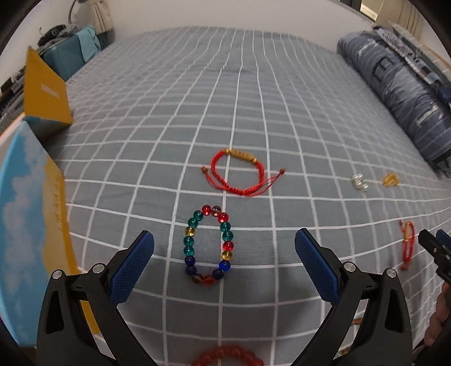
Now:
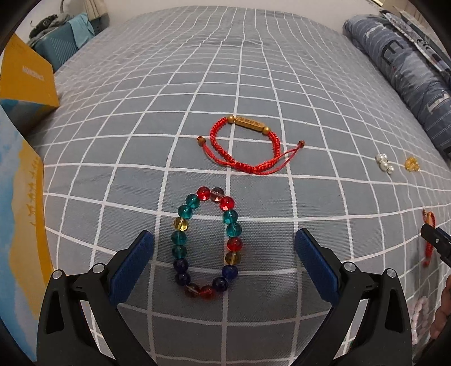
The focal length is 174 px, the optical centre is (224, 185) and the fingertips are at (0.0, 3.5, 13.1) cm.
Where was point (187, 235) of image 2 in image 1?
[194, 239]
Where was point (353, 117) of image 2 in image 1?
[335, 141]
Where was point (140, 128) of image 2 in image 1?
[154, 156]
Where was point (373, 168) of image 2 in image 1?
[346, 187]
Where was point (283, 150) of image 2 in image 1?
[267, 176]
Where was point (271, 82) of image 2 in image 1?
[263, 114]
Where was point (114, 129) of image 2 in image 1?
[131, 155]
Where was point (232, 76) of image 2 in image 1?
[230, 108]
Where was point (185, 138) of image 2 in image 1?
[191, 167]
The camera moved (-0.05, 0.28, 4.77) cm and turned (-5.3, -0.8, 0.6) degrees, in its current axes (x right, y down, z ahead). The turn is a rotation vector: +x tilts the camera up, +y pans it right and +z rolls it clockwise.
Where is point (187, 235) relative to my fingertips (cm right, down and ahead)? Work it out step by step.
In image 1: (194, 239)
Lens distortion: too large to triangulate
Depth by eye ≈ 11.0 cm
Right of the camera ≈ -2.5 cm
Down from the camera ≈ 3.3 cm
From the fingertips = (right, down, depth) - fingertips = (-2.5, 3.3, 11.0) - (0.0, 3.5, 13.1) = (-2.5, -0.2, -2.1) cm
Between the fingers? maybe
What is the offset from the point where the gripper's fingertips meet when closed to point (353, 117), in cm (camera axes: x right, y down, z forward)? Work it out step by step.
In image 1: (335, 141)
Lens distortion: too large to triangulate
Depth by eye ≈ 19.2 cm
Right of the camera ≈ 19.4 cm
Down from the camera ≈ -10.2 cm
From the fingertips = (right, down, depth) - fingertips = (19.4, -10.2, 19.2) - (0.0, 3.5, 13.1) = (19.4, -13.7, 6.1) cm
Between the fingers? no
